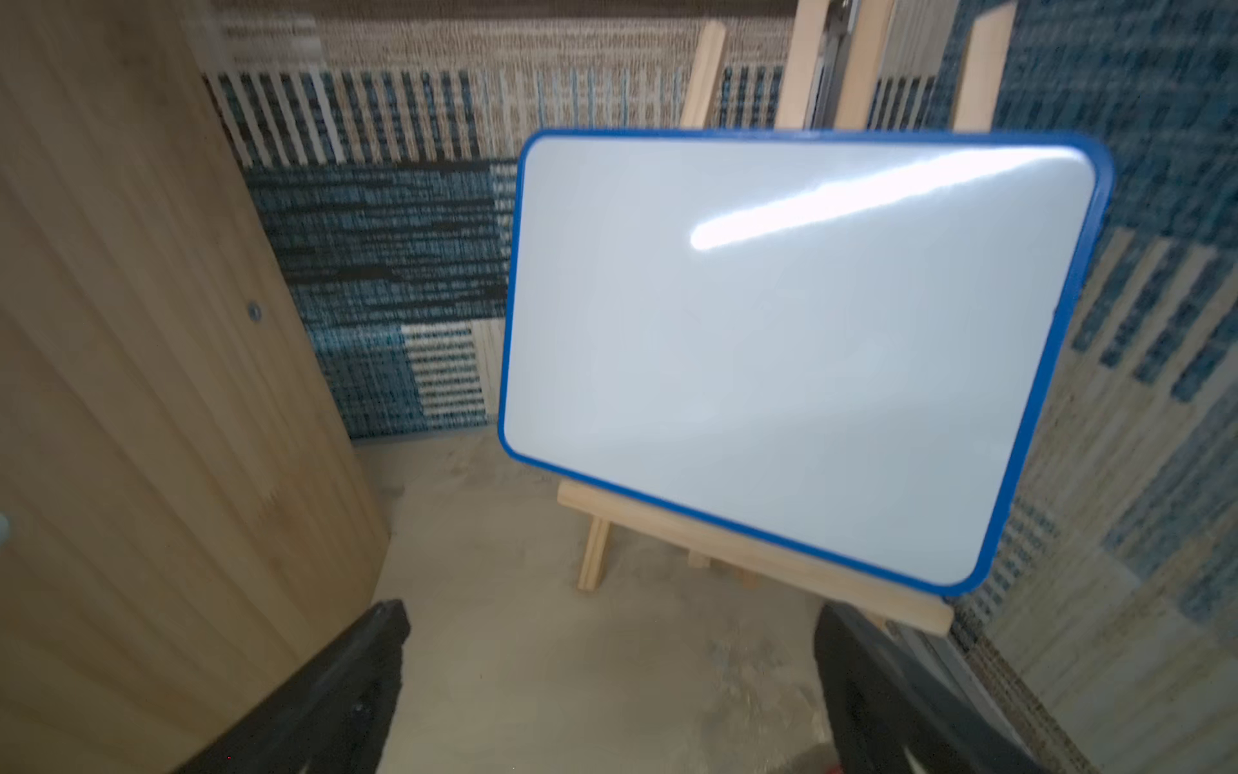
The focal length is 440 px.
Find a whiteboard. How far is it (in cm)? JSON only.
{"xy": [788, 310], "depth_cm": 23.8}
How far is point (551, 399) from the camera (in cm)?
30.1
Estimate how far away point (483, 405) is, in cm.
50.7
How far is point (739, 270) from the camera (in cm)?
24.3
